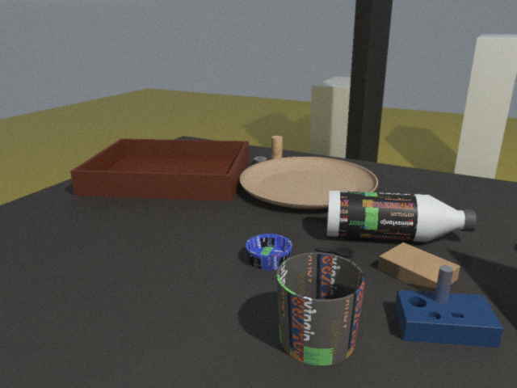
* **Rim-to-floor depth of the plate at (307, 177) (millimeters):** 19
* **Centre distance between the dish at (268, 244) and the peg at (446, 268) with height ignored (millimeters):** 212
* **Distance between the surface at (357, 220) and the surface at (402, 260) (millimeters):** 85
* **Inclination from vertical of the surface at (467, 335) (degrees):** 0
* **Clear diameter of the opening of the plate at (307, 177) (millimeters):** 243
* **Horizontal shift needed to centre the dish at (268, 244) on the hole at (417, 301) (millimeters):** 194
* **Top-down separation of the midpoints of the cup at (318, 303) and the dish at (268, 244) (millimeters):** 156
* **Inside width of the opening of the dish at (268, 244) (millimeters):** 54
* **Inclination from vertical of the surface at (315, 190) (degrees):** 90
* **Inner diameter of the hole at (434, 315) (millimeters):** 11
